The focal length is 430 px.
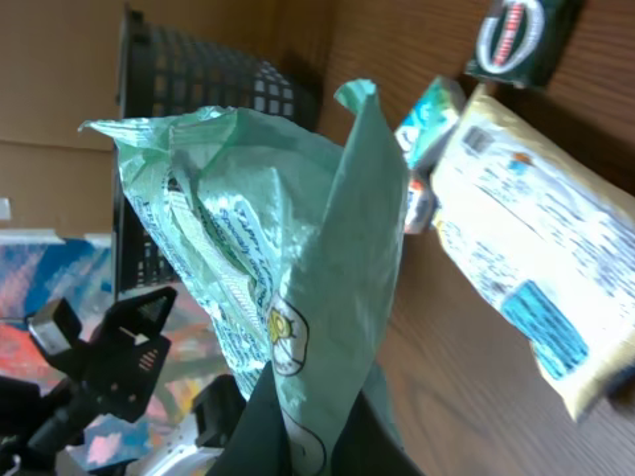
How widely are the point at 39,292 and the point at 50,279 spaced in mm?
46

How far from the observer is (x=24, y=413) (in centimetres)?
42.5

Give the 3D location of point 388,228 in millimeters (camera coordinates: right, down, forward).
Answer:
(14, -2, 85)

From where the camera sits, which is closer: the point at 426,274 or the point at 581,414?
the point at 581,414

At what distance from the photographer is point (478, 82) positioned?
37.3 centimetres

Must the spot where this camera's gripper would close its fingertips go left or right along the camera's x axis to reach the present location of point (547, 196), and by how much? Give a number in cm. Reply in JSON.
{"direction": "right", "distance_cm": 14.7}

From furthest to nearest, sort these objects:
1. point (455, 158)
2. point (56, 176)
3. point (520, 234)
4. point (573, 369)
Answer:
1. point (56, 176)
2. point (455, 158)
3. point (520, 234)
4. point (573, 369)

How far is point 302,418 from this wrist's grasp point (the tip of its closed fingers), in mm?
28

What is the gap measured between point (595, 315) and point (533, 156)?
0.10 metres

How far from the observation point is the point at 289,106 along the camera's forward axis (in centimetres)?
61.3

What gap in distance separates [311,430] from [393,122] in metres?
0.45

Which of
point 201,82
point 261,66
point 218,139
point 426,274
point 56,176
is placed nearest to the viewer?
point 218,139

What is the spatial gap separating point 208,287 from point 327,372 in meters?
0.08

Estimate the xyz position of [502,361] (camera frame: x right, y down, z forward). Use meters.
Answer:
(0.148, 0.099, 0.350)

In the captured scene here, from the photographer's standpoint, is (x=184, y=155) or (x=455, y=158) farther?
(x=455, y=158)

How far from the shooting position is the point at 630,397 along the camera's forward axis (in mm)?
267

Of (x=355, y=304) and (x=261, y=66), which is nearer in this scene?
(x=355, y=304)

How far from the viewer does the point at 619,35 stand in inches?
10.85

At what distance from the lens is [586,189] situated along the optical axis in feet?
0.84

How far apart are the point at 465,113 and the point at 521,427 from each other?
24.6 centimetres

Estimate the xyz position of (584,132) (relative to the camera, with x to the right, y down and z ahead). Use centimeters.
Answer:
(17.8, -7.1, 29.4)

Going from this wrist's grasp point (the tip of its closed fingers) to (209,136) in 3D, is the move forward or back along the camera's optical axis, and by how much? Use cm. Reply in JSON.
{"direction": "forward", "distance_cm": 2.2}

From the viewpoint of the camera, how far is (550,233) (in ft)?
0.90

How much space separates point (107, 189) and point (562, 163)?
35.30 inches

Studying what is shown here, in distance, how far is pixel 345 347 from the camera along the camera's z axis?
75 millimetres

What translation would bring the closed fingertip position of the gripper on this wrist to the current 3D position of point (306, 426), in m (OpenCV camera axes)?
(0.003, -0.005, -0.027)

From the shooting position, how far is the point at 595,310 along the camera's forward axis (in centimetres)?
25.0
